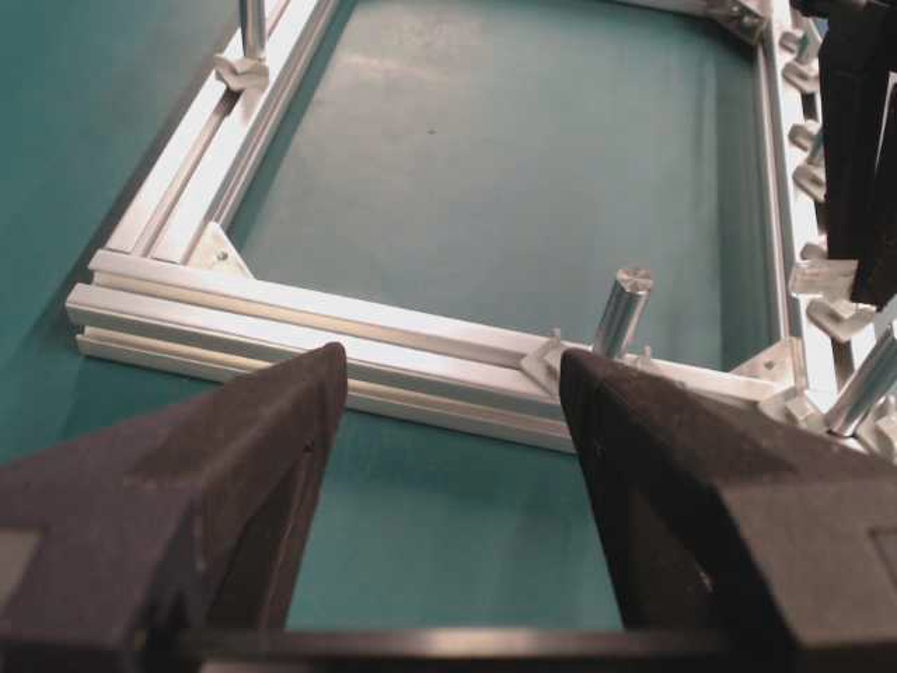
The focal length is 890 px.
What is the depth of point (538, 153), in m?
0.448
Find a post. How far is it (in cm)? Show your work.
Pixel: (634, 281)
Edge pixels: (605, 305), (640, 318)
Span in the image = √((640 − 605)² + (318 − 305)²) = 37 px
Physical span ≈ 1.2 cm
Depth = focal length × physical span ÷ span in the image = 890 × 1.2 ÷ 37 = 28.9 cm
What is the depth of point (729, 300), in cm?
39.5
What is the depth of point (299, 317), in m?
0.336
